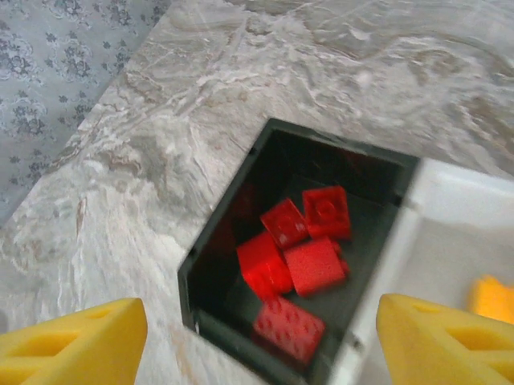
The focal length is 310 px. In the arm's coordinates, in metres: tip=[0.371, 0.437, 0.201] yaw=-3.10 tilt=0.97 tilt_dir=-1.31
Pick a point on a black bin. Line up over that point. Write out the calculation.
Black bin: at (217, 241)
Going straight down, the gripper lands at: (329, 339)
Offset right in the image ≈ -0.070 m
Offset up in the image ≈ 0.069 m
Image right, in the arm's axes = (cos(yaw), sin(yaw)) = (cos(-3.10), sin(-3.10)) = (-0.999, -0.042)
Image up, in the arm's axes = (-sin(yaw), cos(yaw)) = (0.042, -0.999)
Move = offset right × image right + offset up × image up = -0.070 × (-0.999, -0.042) + 0.069 × (0.042, -0.999) = (0.073, -0.066) m
Goal = tip + move = (0.371, 0.437) + (0.073, -0.066) = (0.444, 0.371) m
Length of the move = √(0.073² + (-0.066)²) = 0.098 m
Lined up before the move (within 0.02 m)? 0.098 ≥ 0.02, so no
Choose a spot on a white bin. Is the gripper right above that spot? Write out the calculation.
White bin: at (450, 233)
Going straight down, the gripper lands at: (329, 339)
Offset right in the image ≈ 0.102 m
Offset up in the image ≈ 0.075 m
Image right, in the arm's axes = (cos(yaw), sin(yaw)) = (cos(-3.10), sin(-3.10)) = (-0.999, -0.042)
Image up, in the arm's axes = (-sin(yaw), cos(yaw)) = (0.042, -0.999)
Move = offset right × image right + offset up × image up = 0.102 × (-0.999, -0.042) + 0.075 × (0.042, -0.999) = (-0.099, -0.079) m
Goal = tip + move = (0.371, 0.437) + (-0.099, -0.079) = (0.272, 0.358) m
Length of the move = √((-0.099)² + (-0.079)²) = 0.127 m
Lined up (within 0.02 m)? 0.127 ≥ 0.02, so no
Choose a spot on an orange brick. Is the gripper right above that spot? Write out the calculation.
Orange brick: at (491, 297)
Going straight down, the gripper lands at: (329, 339)
Offset right in the image ≈ 0.106 m
Offset up in the image ≈ 0.020 m
Image right, in the arm's axes = (cos(yaw), sin(yaw)) = (cos(-3.10), sin(-3.10)) = (-0.999, -0.042)
Image up, in the arm's axes = (-sin(yaw), cos(yaw)) = (0.042, -0.999)
Move = offset right × image right + offset up × image up = 0.106 × (-0.999, -0.042) + 0.020 × (0.042, -0.999) = (-0.105, -0.024) m
Goal = tip + move = (0.371, 0.437) + (-0.105, -0.024) = (0.266, 0.413) m
Length of the move = √((-0.105)² + (-0.024)²) = 0.108 m
Lined up (within 0.02 m)? 0.108 ≥ 0.02, so no
